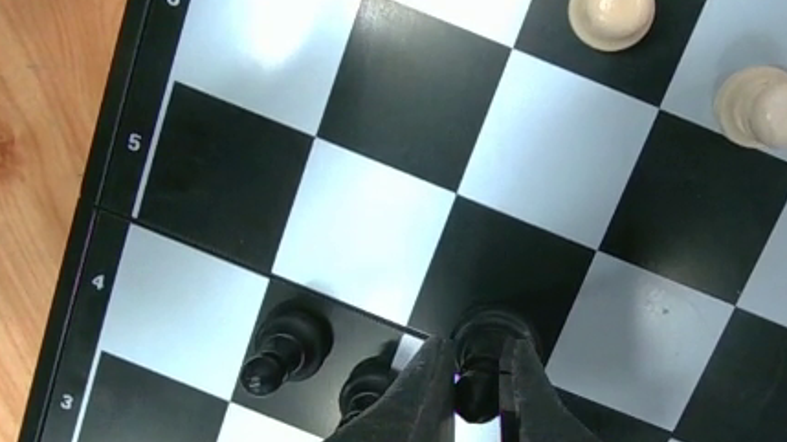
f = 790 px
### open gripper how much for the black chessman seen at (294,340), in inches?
Something like 0.6 inches.

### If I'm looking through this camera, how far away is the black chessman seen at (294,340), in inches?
Roughly 6.5 inches from the viewpoint.

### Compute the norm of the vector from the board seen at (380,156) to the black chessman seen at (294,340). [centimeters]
Somewhere around 4.3 centimeters.

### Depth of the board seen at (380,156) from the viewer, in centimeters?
16.3 centimeters or so.

